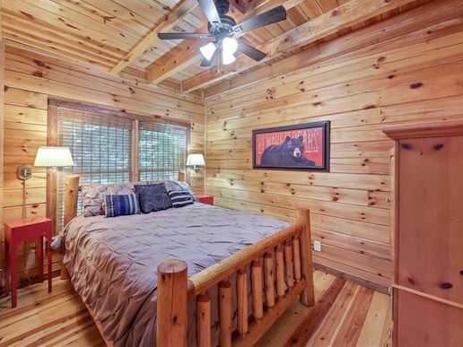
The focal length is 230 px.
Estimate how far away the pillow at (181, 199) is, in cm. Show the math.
Endpoints: (170, 199), (195, 199)
Actual span ≈ 33.6 cm
Span in pixels = 195 − 170 = 25 px
Distance from the camera = focal length × actual span / span in pixels = 230 × 33.6 / 25 = 309.1 cm
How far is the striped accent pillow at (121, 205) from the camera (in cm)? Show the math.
Endpoints: (103, 206), (138, 202)
Actual span ≈ 39.1 cm
Span in pixels = √((138 − 103)² + (206 − 202)²) = 35 px
Distance from the camera = focal length × actual span / span in pixels = 230 × 39.1 / 35 = 256.9 cm
